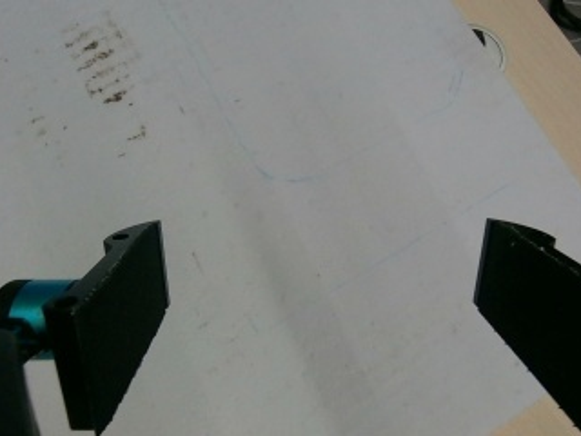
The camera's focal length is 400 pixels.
**Please tell me the depth of point (382, 28) as seen from the camera. (Unit: centimetres) Round it.**
around 30 cm

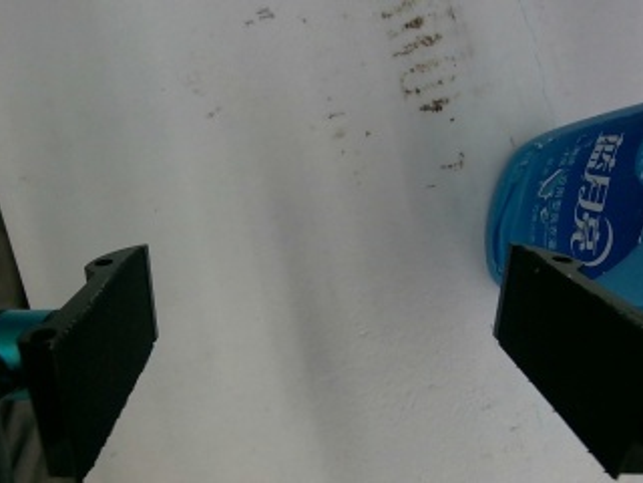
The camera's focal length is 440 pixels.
**Please tell me the depth of point (631, 447) as seen from the camera. (Unit: centimetres) Round it.**
around 7 cm

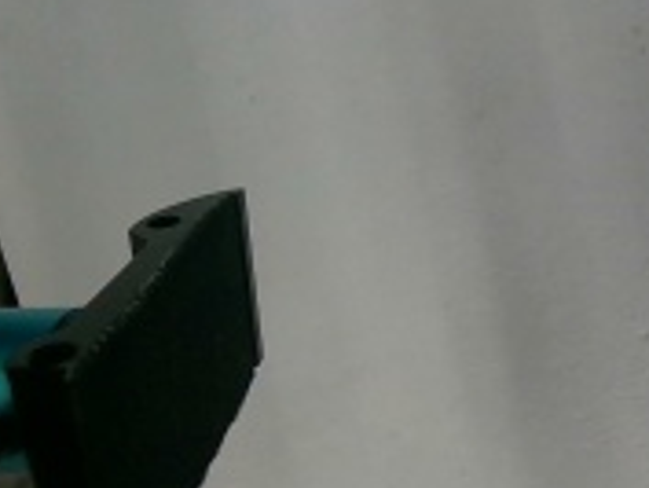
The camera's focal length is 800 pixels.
**Please tell me the depth of point (628, 295) as seen from the camera. (Unit: centimetres) Round it.**
around 22 cm

